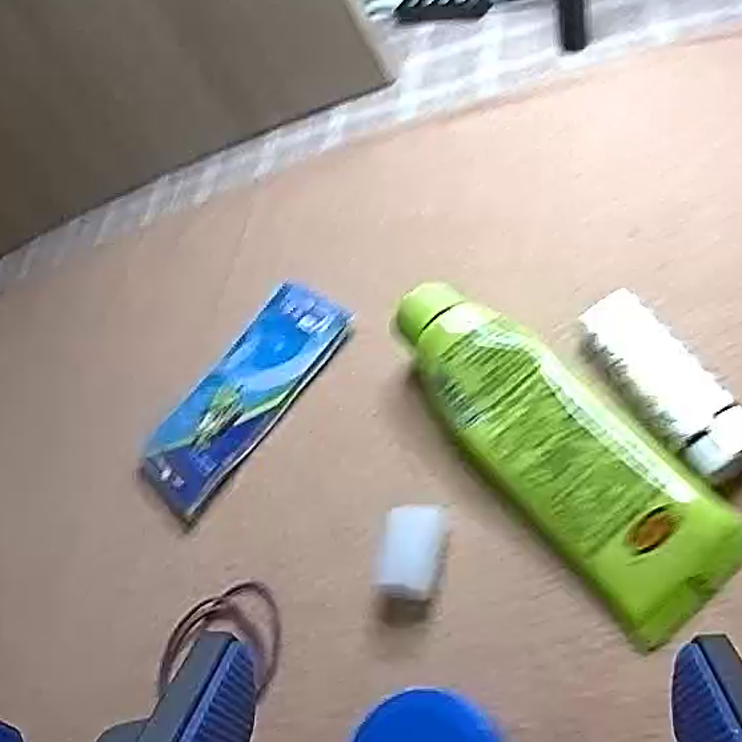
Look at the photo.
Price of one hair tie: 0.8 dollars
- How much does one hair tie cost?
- One hair tie costs 0.8 dollars.
- Determine whether the green tube at (564, 452) is wider than 3.6 cm. Answer yes or no.
- yes
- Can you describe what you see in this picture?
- Your gripper is over a tan surface holding a green tube, a white tube with a silvery end, a blue packet, a small white object, a thin dark loop and a round blue object.
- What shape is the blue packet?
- It is a flat, elongated rectangle.
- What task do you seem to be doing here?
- Picking up small items from a tabletop
- Of the two, the green tube at (564, 452) and the blue packet at (247, 398), which is closest to the camera?
- the green tube
- If I'm looking through this camera, how far away is the small white cap at (413, 548)?
- 27 cm
